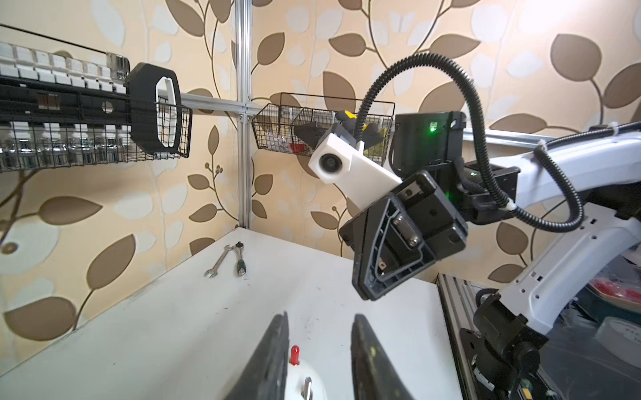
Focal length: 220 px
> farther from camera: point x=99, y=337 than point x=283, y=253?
no
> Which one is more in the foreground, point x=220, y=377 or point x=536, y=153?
point x=536, y=153
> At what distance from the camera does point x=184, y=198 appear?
about 633 millimeters
